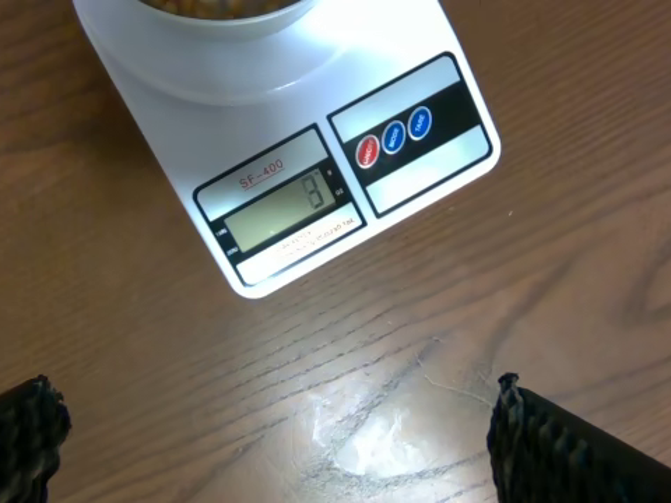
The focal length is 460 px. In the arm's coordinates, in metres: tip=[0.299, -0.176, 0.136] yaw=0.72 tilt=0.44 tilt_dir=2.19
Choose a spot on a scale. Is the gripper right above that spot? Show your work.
Scale: at (316, 126)
Going straight down, the gripper lands at: (266, 309)
Error right in the picture ~ 0.022 m
Error up in the picture ~ 0.091 m
Picture right, in the arm's axes = (cos(yaw), sin(yaw)) = (cos(0.72), sin(0.72)) = (0.752, 0.659)
Picture up, in the arm's axes = (-sin(yaw), cos(yaw)) = (-0.659, 0.752)
Move = error right * picture right + error up * picture up = 0.022 * (0.752, 0.659) + 0.091 * (-0.659, 0.752) = (-0.043, 0.083) m
Goal = tip + move = (0.299, -0.176) + (-0.043, 0.083) = (0.256, -0.093) m
Distance to move = sqrt((-0.043)**2 + 0.083**2) = 0.093 m
Lined up (within 0.02 m)? 0.093 >= 0.02, so no
